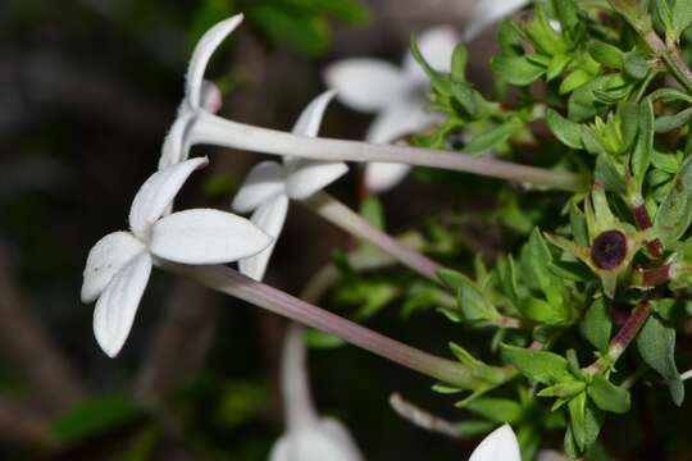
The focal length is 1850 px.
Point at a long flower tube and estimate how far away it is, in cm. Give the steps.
Pixel: (319, 149)
Endpoints: (181, 106), (581, 187)
Apparent size = sqrt((581 - 181)**2 + (187 - 106)**2) = 408 px
Real size ~ 2.8 cm
Distance = focal length * real size / apparent size = 1850 * 2.8 / 408 = 12.7 cm
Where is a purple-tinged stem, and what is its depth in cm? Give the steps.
Pixel: (328, 323)
Endpoints: (162, 261), (485, 384)
Apparent size = sqrt((485 - 162)**2 + (384 - 261)**2) = 346 px
Real size ~ 2.3 cm
Distance = focal length * real size / apparent size = 1850 * 2.3 / 346 = 12.3 cm
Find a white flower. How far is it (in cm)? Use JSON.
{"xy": [153, 243], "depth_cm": 11.6}
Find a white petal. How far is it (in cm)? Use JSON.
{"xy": [205, 237], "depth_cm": 11.3}
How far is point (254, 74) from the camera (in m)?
0.18
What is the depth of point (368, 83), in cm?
17.1
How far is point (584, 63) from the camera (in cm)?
12.4
